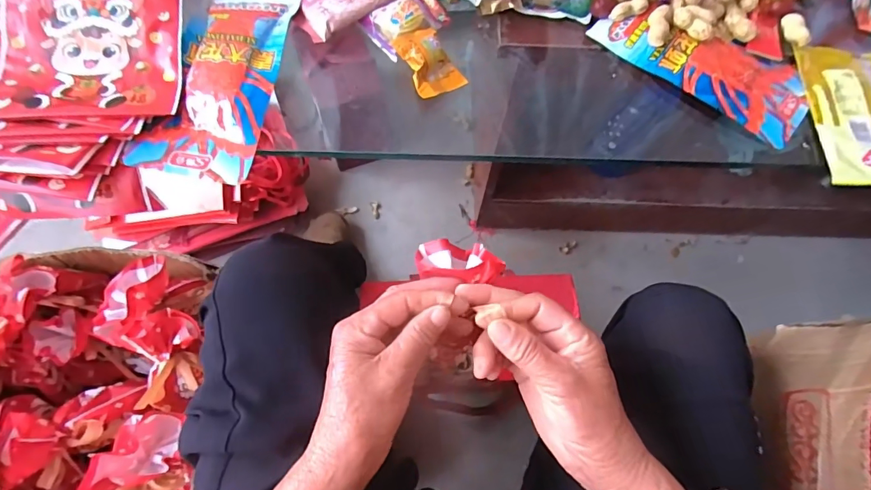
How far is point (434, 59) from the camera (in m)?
0.361
